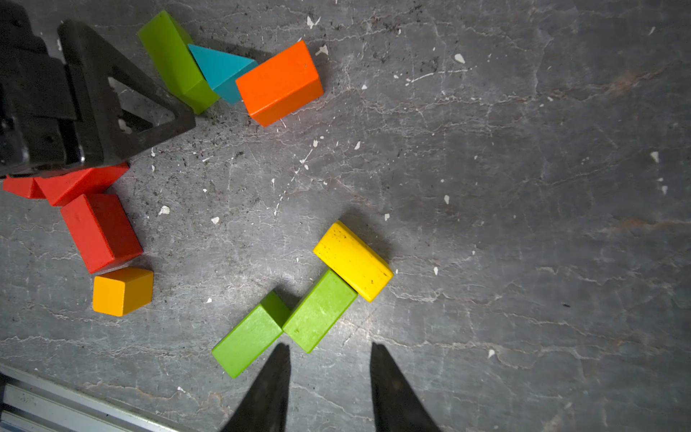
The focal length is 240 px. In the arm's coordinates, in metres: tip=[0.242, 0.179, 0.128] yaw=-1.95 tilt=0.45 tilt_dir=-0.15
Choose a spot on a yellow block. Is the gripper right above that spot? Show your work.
Yellow block: at (342, 249)
Going straight down, the gripper lands at: (349, 284)
Error right in the image ≈ -0.006 m
Error up in the image ≈ 0.024 m
Image right, in the arm's axes = (cos(yaw), sin(yaw)) = (cos(-1.95), sin(-1.95)) = (-0.370, -0.929)
Image up, in the arm's axes = (-sin(yaw), cos(yaw)) = (0.929, -0.370)
Move = error right × image right + error up × image up = -0.006 × (-0.370, -0.929) + 0.024 × (0.929, -0.370) = (0.025, -0.003) m
New position = tip + move = (0.242, 0.179) + (0.025, -0.003) = (0.267, 0.176) m
Length of the move = √(0.025² + (-0.003)²) = 0.025 m
Lined up (within 0.02 m)? 0.025 ≥ 0.02, so no
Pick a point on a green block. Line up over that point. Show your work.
Green block: at (257, 330)
Going straight down, the gripper lands at: (349, 284)
Error right in the image ≈ -0.072 m
Error up in the image ≈ -0.037 m
Image right, in the arm's axes = (cos(yaw), sin(yaw)) = (cos(-1.95), sin(-1.95)) = (-0.370, -0.929)
Image up, in the arm's axes = (-sin(yaw), cos(yaw)) = (0.929, -0.370)
Move = error right × image right + error up × image up = -0.072 × (-0.370, -0.929) + (-0.037) × (0.929, -0.370) = (-0.008, 0.081) m
New position = tip + move = (0.242, 0.179) + (-0.008, 0.081) = (0.234, 0.260) m
Length of the move = √((-0.008)² + 0.081²) = 0.081 m
Lined up before the move (within 0.02 m)? 0.081 ≥ 0.02, so no
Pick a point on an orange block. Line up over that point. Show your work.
Orange block: at (281, 84)
Going straight down, the gripper lands at: (349, 284)
Error right in the image ≈ -0.051 m
Error up in the image ≈ 0.139 m
Image right, in the arm's axes = (cos(yaw), sin(yaw)) = (cos(-1.95), sin(-1.95)) = (-0.370, -0.929)
Image up, in the arm's axes = (-sin(yaw), cos(yaw)) = (0.929, -0.370)
Move = error right × image right + error up × image up = -0.051 × (-0.370, -0.929) + 0.139 × (0.929, -0.370) = (0.148, -0.004) m
New position = tip + move = (0.242, 0.179) + (0.148, -0.004) = (0.390, 0.175) m
Length of the move = √(0.148² + (-0.004)²) = 0.148 m
Lined up before the move (within 0.02 m)? 0.148 ≥ 0.02, so no
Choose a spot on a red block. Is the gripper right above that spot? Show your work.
Red block: at (94, 216)
Going straight down, the gripper lands at: (349, 284)
Error right in the image ≈ -0.217 m
Error up in the image ≈ 0.045 m
Image right, in the arm's axes = (cos(yaw), sin(yaw)) = (cos(-1.95), sin(-1.95)) = (-0.370, -0.929)
Image up, in the arm's axes = (-sin(yaw), cos(yaw)) = (0.929, -0.370)
Move = error right × image right + error up × image up = -0.217 × (-0.370, -0.929) + 0.045 × (0.929, -0.370) = (0.122, 0.185) m
New position = tip + move = (0.242, 0.179) + (0.122, 0.185) = (0.364, 0.364) m
Length of the move = √(0.122² + 0.185²) = 0.222 m
Lined up (within 0.02 m)? 0.222 ≥ 0.02, so no
